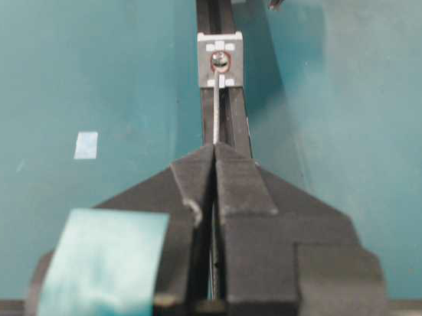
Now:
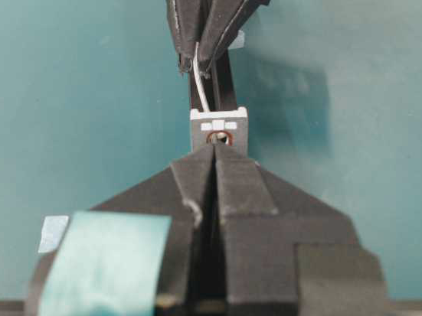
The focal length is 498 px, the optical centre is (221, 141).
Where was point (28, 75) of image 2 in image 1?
[60, 26]
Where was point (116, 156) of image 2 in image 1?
[136, 89]
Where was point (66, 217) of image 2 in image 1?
[95, 133]
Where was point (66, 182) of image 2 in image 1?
[94, 108]
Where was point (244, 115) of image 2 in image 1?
[240, 38]
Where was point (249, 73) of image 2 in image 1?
[248, 26]
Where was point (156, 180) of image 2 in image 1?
on the gripper
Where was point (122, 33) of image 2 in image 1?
out of view
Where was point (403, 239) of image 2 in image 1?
[370, 153]
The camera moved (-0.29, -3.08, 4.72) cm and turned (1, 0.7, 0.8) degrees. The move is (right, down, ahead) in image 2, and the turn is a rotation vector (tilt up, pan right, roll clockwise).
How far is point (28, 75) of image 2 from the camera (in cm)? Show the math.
Same point in image 1: (60, 26)
Lens distortion: small
With the camera's turn undone = (60, 26) rotated by (-1, -0.7, -0.8) degrees = (52, 37)
Shift in y = 37 - 75 = -38 px
Pixels from centre = 37 - 141 = -104 px
Depth = (focal length × move down - pixels from centre × move ahead) / shift = (498 × (-3.08) - (-104) × 4.72) / (-38) = (-1533.84 - (-490.88)) / (-38) = -1042.96 / (-38) = 27.4 cm
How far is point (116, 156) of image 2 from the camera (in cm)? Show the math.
Same point in image 1: (136, 89)
Lens distortion: small
With the camera's turn undone = (136, 89) rotated by (-1, -0.7, -0.8) degrees = (129, 99)
Shift in y = 99 - 156 = -57 px
Pixels from centre = 99 - 141 = -42 px
Depth = (focal length × move down - pixels from centre × move ahead) / shift = (498 × (-3.08) - (-42) × 4.72) / (-57) = (-1533.84 - (-198.24)) / (-57) = -1335.6 / (-57) = 23.4 cm
